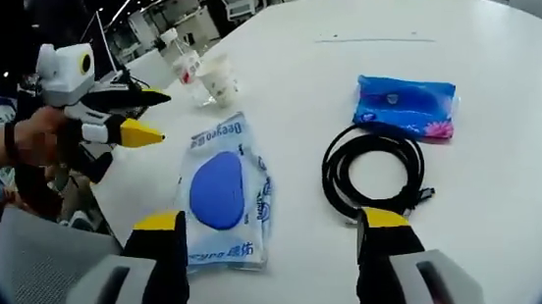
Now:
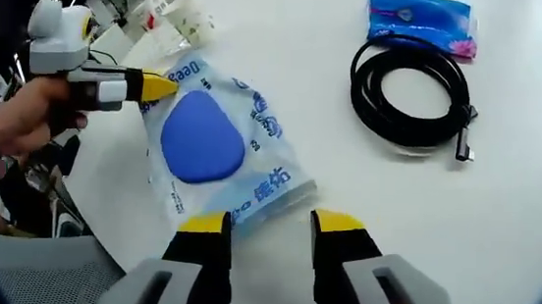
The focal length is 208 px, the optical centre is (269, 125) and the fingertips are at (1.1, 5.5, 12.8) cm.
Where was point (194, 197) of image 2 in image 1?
[197, 233]
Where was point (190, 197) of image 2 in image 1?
[195, 232]
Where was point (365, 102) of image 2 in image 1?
[331, 184]
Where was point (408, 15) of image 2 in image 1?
[395, 98]
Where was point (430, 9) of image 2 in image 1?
[415, 93]
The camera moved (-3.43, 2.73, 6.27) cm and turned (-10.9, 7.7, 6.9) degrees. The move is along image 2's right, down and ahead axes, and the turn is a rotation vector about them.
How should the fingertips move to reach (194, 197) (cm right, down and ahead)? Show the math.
Match in image 1: (197, 233)
Lens distortion: significant, but it mostly cancels in the depth
Corrected for the turn = (197, 233) rotated by (10.9, -7.7, -6.9) degrees = (182, 200)
Parallax in x = 182 - 194 = -12 px
Pixels from centre = 182 - 269 = -87 px
Depth = (focal length · move right - pixels from centre · move ahead) / parallax = (208 · (-3.43) - (-87) · 6.27) / (-12) = (-713.44 - (-545.49)) / (-12) = -167.95 / (-12) = 14.0 cm
Right of the camera ≈ -5.5 cm
Down from the camera ≈ 5.4 cm
Offset = (right, down, depth) - fingertips = (-5.5, 5.4, 14.0) - (1.1, 5.5, 12.8) = (-6.6, -0.1, 1.2) cm
Between the fingers? no
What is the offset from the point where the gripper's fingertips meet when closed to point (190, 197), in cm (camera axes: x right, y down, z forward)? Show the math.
Match in image 1: (195, 232)
Lens distortion: significant, but it mostly cancels in the depth
Corrected for the turn = (195, 232) rotated by (10.9, -7.7, -6.9) degrees = (180, 199)
Parallax in x = 180 - 190 = -10 px
Pixels from centre = 180 - 269 = -89 px
Depth = (focal length · move right - pixels from centre · move ahead) / parallax = (208 · (-3.43) - (-89) · 6.27) / (-10) = (-713.44 - (-558.03)) / (-10) = -155.41 / (-10) = 15.5 cm
Right of the camera ≈ -6.5 cm
Down from the camera ≈ 6.0 cm
Offset = (right, down, depth) - fingertips = (-6.5, 6.0, 15.5) - (1.1, 5.5, 12.8) = (-7.6, 0.5, 2.7) cm
Between the fingers? no
